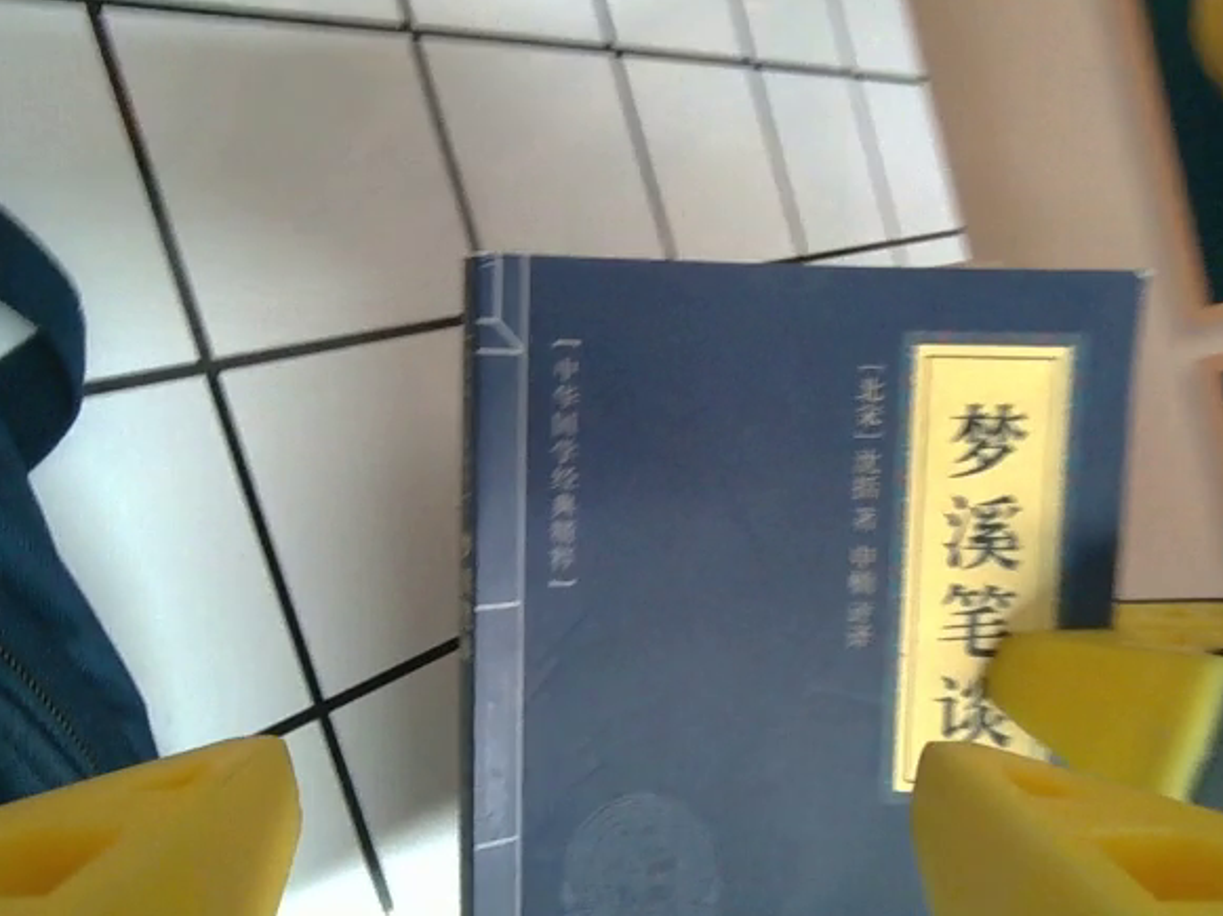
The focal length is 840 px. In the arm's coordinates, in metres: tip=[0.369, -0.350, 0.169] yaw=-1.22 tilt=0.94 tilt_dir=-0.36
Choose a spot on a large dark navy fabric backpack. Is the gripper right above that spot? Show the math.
Large dark navy fabric backpack: pixel (34, 710)
Going straight down, the gripper lands at: (184, 700)
Error right in the image ≈ -0.039 m
Error up in the image ≈ 0.003 m
Image right, in the arm's axes = (cos(yaw), sin(yaw)) = (cos(-1.22), sin(-1.22)) = (0.344, -0.939)
Image up, in the arm's axes = (-sin(yaw), cos(yaw)) = (0.939, 0.344)
Move = error right * image right + error up * image up = -0.039 * (0.344, -0.939) + 0.003 * (0.939, 0.344) = (-0.011, 0.038) m
Target = tip + move = (0.369, -0.350) + (-0.011, 0.038) = (0.358, -0.312) m
Length of the move = sqrt((-0.011)^2 + 0.038^2) = 0.040 m
Lined up (within 0.02 m)? 0.040 >= 0.02, so no
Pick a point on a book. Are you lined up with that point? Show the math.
Book: pixel (769, 502)
Going straight down, the gripper lands at: (184, 700)
Error right in the image ≈ 0.063 m
Error up in the image ≈ 0.042 m
Image right, in the arm's axes = (cos(yaw), sin(yaw)) = (cos(-1.22), sin(-1.22)) = (0.344, -0.939)
Image up, in the arm's axes = (-sin(yaw), cos(yaw)) = (0.939, 0.344)
Move = error right * image right + error up * image up = 0.063 * (0.344, -0.939) + 0.042 * (0.939, 0.344) = (0.061, -0.045) m
Target = tip + move = (0.369, -0.350) + (0.061, -0.045) = (0.430, -0.395) m
Length of the move = sqrt(0.061^2 + (-0.045)^2) = 0.076 m
Lined up (within 0.02 m)? 0.076 >= 0.02, so no
